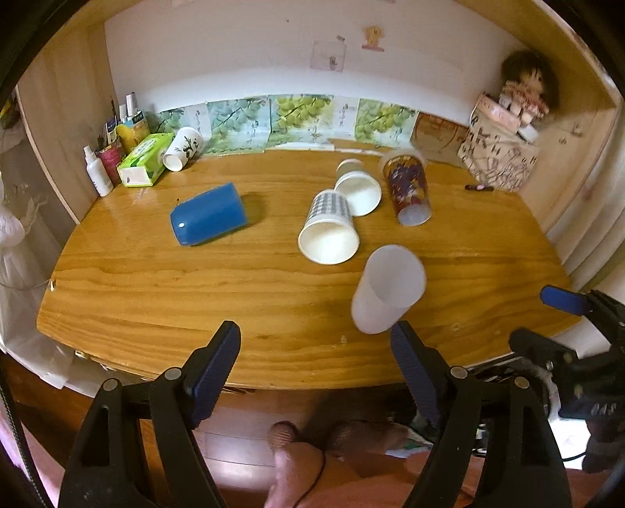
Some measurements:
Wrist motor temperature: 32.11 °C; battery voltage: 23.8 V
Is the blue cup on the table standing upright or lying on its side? The blue cup is lying on its side.
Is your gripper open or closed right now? It's open.
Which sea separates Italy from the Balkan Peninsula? The Adriatic Sea separates Italy from the Balkan Peninsula.
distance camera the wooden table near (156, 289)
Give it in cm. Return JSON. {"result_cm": 27.7}
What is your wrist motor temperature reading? 32.11 °C
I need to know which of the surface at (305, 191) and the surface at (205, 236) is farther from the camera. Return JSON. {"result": "surface at (305, 191)"}
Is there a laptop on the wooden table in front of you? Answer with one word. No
